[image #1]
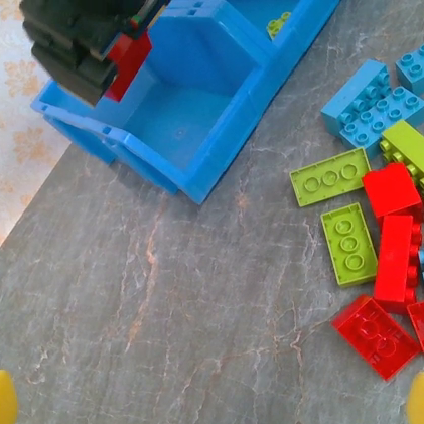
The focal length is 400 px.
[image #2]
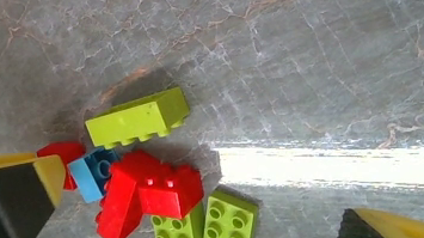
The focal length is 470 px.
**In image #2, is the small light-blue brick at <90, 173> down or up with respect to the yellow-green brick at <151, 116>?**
Down.

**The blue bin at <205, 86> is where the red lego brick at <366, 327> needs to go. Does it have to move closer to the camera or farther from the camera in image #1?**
Farther.

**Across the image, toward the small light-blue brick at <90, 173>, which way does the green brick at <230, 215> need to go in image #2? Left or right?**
Left.

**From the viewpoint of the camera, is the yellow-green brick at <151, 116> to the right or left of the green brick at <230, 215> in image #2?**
Left.

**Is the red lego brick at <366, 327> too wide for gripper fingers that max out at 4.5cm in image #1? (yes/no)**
No.

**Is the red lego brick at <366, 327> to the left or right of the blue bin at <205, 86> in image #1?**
Right.

